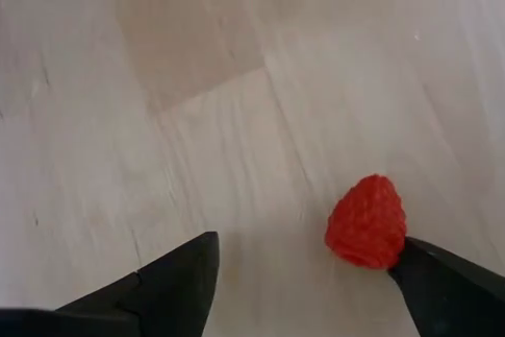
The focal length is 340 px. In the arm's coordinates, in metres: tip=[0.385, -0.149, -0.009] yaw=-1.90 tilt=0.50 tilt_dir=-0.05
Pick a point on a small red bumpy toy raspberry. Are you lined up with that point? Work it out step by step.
Small red bumpy toy raspberry: pixel (365, 221)
Where the gripper would land: (306, 250)
Offset right in the image ≈ 0.017 m
Offset up in the image ≈ 0.008 m
Image right, in the arm's axes = (cos(yaw), sin(yaw)) = (cos(-1.90), sin(-1.90)) = (-0.323, -0.946)
Image up, in the arm's axes = (-sin(yaw), cos(yaw)) = (0.946, -0.323)
Move = offset right · image right + offset up · image up = 0.017 · (-0.323, -0.946) + 0.008 · (0.946, -0.323) = (0.002, -0.019) m
Goal = tip + move = (0.385, -0.149) + (0.002, -0.019) = (0.387, -0.168) m
Length of the move = √(0.002² + (-0.019)²) = 0.019 m
Lined up (within 0.02 m)? 0.019 < 0.02, so yes
